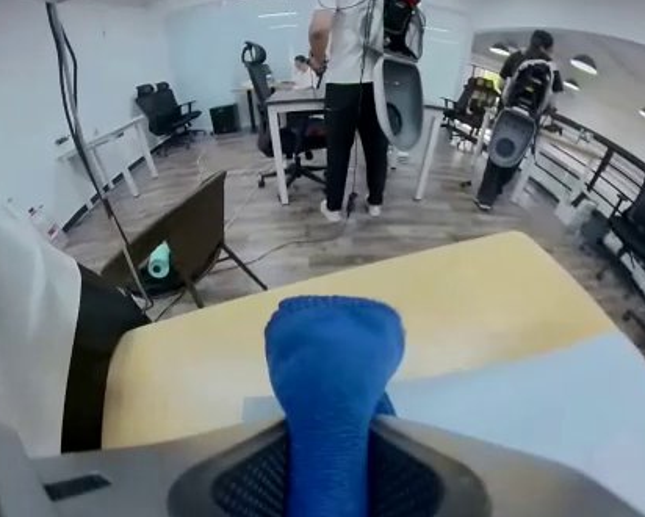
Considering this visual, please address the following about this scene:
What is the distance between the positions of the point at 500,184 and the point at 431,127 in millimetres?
904

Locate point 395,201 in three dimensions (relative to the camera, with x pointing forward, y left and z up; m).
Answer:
(1.939, -0.607, 0.493)

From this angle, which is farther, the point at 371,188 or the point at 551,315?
the point at 371,188

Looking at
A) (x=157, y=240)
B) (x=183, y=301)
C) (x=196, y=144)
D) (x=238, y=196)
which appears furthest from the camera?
(x=196, y=144)

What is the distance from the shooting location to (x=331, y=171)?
154.2 cm

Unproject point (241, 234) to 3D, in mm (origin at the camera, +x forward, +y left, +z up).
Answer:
(1620, 560, 176)

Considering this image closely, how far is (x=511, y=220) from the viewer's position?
176.9 centimetres

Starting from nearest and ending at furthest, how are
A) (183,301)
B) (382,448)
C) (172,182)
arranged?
(382,448) → (183,301) → (172,182)

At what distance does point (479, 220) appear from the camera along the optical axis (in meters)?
1.75

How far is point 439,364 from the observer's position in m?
0.18

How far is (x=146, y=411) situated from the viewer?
15.9 cm

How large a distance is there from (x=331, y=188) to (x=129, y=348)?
1533 millimetres

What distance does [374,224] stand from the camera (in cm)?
167.4

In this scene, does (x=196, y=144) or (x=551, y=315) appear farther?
(x=196, y=144)

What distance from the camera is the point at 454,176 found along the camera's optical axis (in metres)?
2.40

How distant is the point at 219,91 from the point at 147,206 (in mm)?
3051

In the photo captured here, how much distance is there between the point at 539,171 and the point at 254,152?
147.58 inches

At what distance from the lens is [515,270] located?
0.27 metres

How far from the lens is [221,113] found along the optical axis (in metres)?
3.86

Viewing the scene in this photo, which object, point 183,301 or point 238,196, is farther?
point 238,196

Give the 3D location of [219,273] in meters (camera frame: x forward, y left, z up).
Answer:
(1.362, 0.615, -0.078)

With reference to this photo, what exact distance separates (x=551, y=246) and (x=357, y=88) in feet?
6.35

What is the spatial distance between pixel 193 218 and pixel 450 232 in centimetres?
162.7
